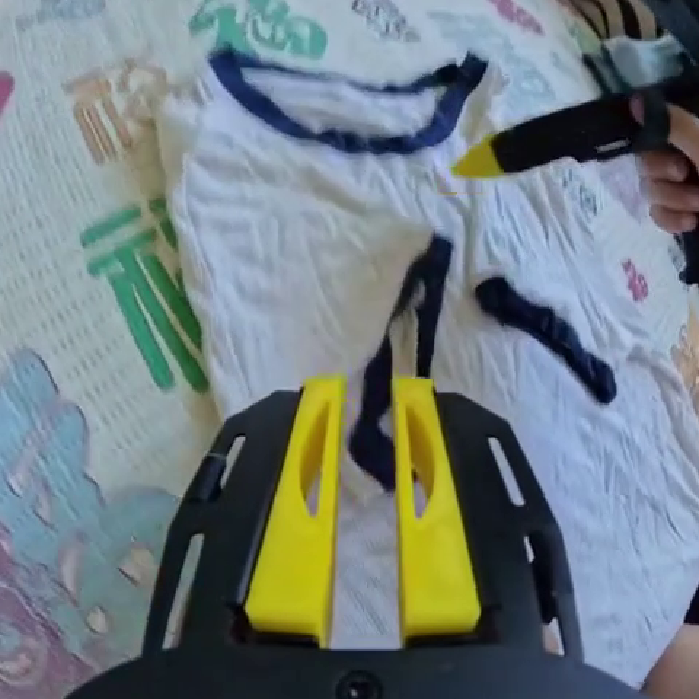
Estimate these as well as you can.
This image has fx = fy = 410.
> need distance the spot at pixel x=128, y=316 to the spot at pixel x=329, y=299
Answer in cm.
10.4 cm
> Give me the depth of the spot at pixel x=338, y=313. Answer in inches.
8.7 in
